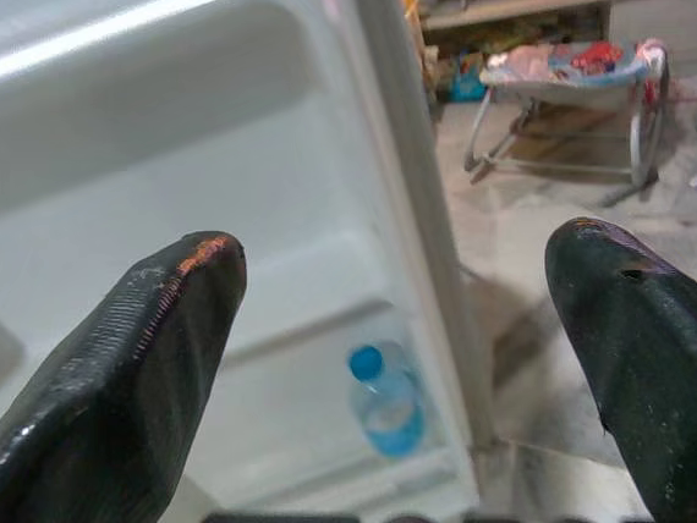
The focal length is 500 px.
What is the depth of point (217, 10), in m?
0.232
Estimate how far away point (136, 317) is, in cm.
6.4
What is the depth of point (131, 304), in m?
0.066
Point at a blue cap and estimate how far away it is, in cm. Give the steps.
Position in the image: (366, 361)
Endpoints: (365, 346), (365, 380)
Span in the image = 380 − 346 = 34 px
Physical span ≈ 2.9 cm
Depth = focal length × physical span ÷ span in the image = 500 × 2.9 ÷ 34 = 42.6 cm
